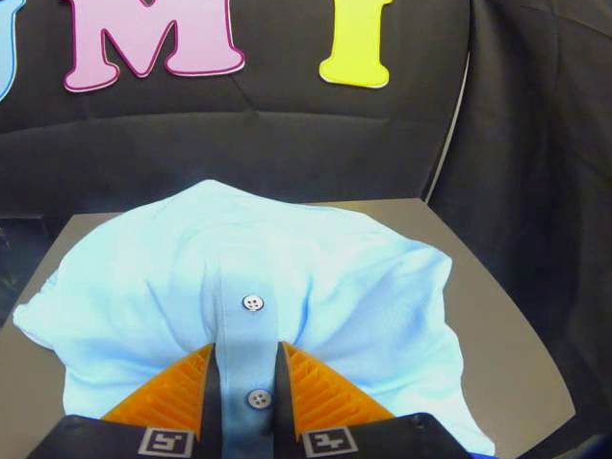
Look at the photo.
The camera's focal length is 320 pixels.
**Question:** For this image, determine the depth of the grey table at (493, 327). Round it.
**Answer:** around 19 cm

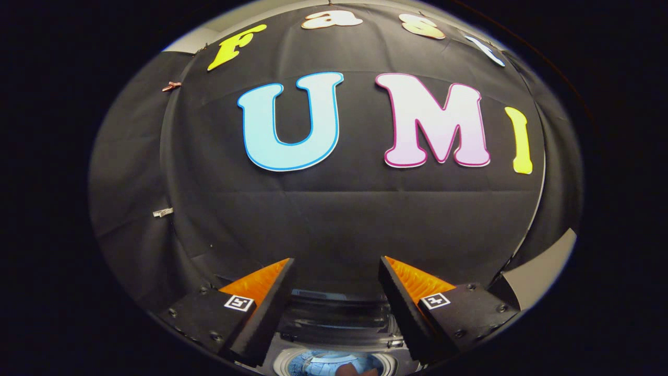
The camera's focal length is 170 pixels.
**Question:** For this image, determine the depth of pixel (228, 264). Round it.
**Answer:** around 59 cm

